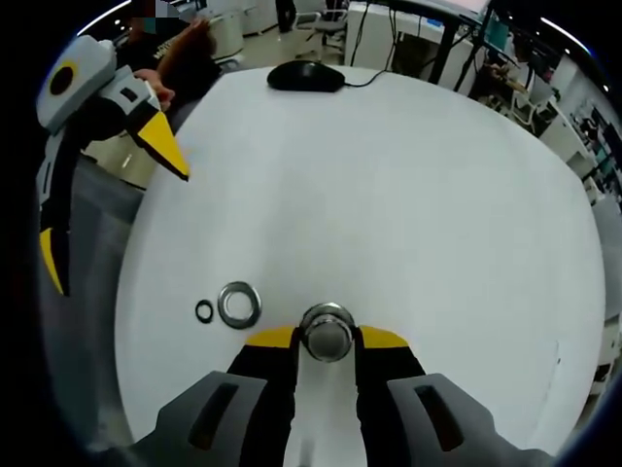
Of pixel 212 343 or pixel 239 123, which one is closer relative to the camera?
pixel 212 343

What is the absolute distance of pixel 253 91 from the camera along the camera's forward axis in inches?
9.36

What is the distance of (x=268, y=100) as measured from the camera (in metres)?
0.23

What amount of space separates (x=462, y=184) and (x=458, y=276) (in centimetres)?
10.2

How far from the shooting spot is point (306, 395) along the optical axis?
0.12 metres

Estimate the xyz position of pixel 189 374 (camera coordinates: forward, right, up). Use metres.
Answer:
(0.120, -0.108, -0.114)

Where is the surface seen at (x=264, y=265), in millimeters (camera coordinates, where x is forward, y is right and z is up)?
(152, -40, -20)

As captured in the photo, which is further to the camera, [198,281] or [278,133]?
[278,133]

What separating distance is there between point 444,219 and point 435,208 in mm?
13

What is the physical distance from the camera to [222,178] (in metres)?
0.18

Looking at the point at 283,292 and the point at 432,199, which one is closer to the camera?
the point at 283,292

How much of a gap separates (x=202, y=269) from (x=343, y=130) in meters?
0.19

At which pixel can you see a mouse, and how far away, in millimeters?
(306,77), 214 millimeters

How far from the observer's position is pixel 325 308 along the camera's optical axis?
13.0 cm

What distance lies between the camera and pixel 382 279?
5.78 inches

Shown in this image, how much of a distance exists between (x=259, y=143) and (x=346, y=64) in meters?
1.95

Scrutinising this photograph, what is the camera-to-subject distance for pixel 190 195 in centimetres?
17.7

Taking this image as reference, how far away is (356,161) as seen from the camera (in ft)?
0.60
